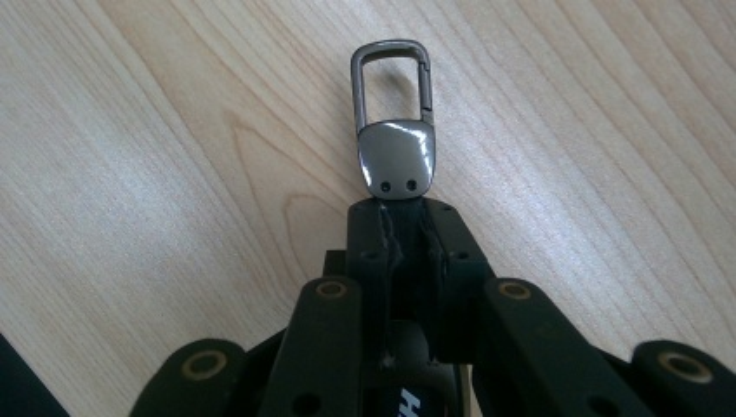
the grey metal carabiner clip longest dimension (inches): 1.4
